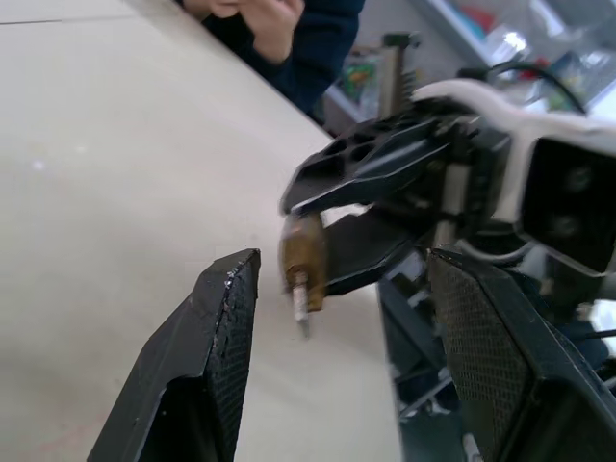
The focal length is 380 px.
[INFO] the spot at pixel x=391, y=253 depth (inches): 5.5
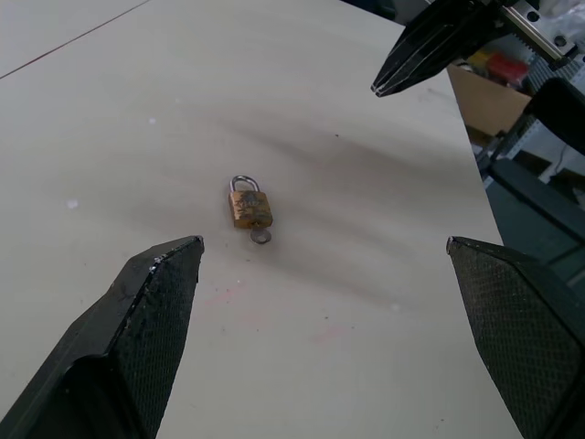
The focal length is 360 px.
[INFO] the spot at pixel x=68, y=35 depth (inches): 11.6
